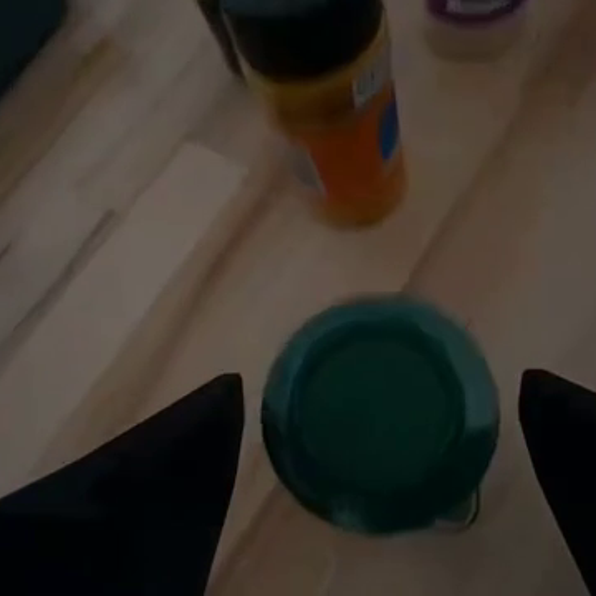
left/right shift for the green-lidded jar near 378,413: 0.2 cm to the left
